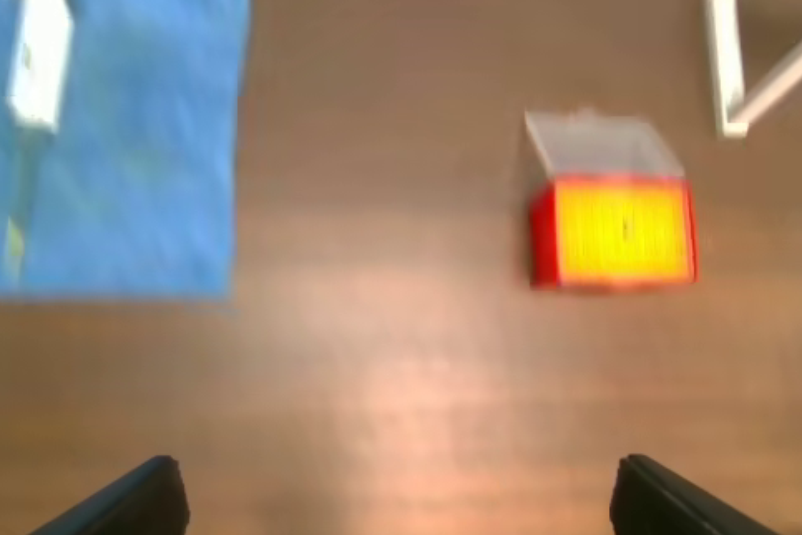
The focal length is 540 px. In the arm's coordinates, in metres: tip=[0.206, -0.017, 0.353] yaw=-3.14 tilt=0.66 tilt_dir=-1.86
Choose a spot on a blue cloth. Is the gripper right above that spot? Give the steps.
Blue cloth: pixel (132, 140)
Going straight down, the gripper lands at: (320, 399)
Error right in the image ≈ -0.166 m
Error up in the image ≈ 0.208 m
Image right, in the arm's axes = (cos(yaw), sin(yaw)) = (cos(-3.14), sin(-3.14)) = (-1.000, -0.002)
Image up, in the arm's axes = (-sin(yaw), cos(yaw)) = (0.002, -1.000)
Move = error right × image right + error up × image up = -0.166 × (-1.000, -0.002) + 0.208 × (0.002, -1.000) = (0.166, -0.208) m
New position = tip + move = (0.206, -0.017) + (0.166, -0.208) = (0.372, -0.225) m
Length of the move = √(0.166² + (-0.208)²) = 0.266 m
Lined up (within 0.02 m)? 0.266 ≥ 0.02, so no
